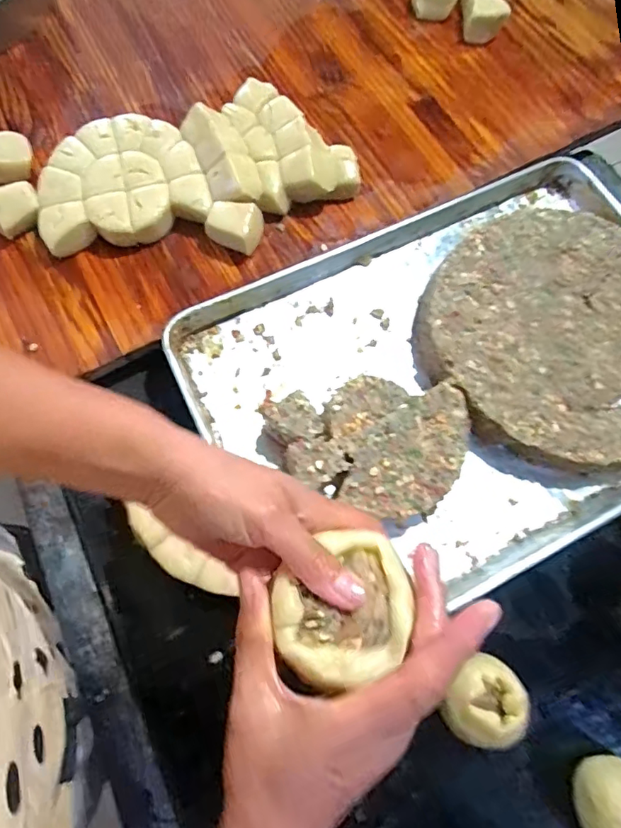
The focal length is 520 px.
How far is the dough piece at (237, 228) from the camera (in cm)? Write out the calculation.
Edge pixels: (204, 228), (264, 228)
Physical size ≈ 7.3 cm
Size in pixels = 264 − 204 = 60 px
Depth = focal length × physical size ÷ size in pixels = 520 × 7.3 ÷ 60 = 63.3 cm
